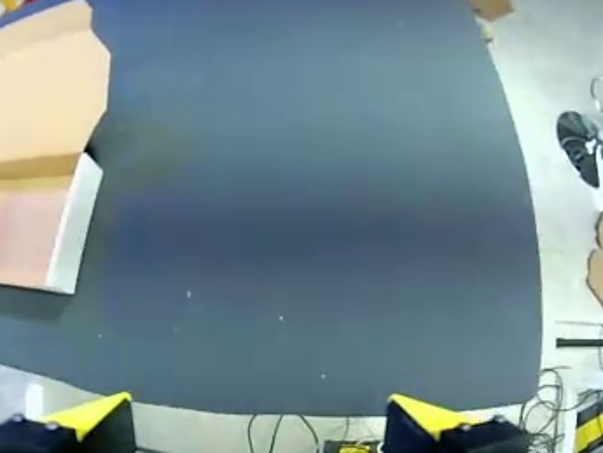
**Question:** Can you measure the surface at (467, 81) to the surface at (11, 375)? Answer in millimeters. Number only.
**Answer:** 1598

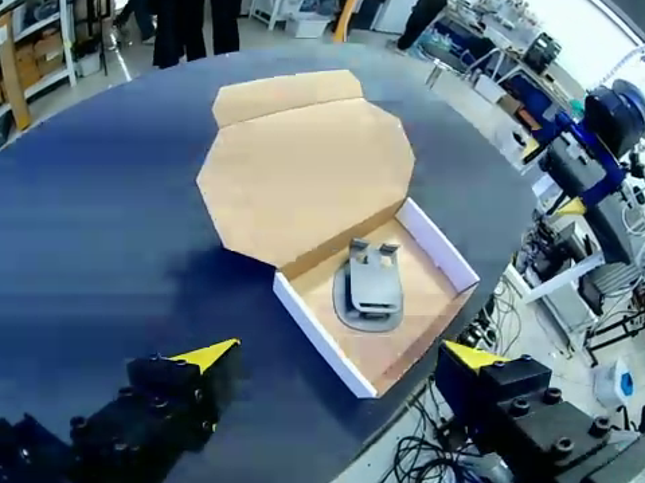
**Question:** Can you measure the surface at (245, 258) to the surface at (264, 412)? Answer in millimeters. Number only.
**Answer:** 157

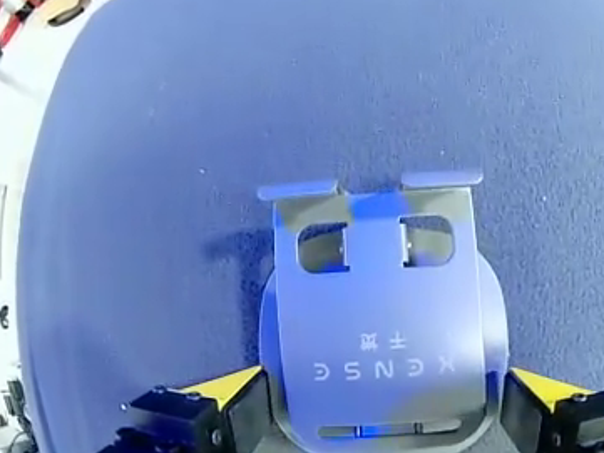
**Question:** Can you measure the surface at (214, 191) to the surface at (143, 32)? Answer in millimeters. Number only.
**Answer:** 117

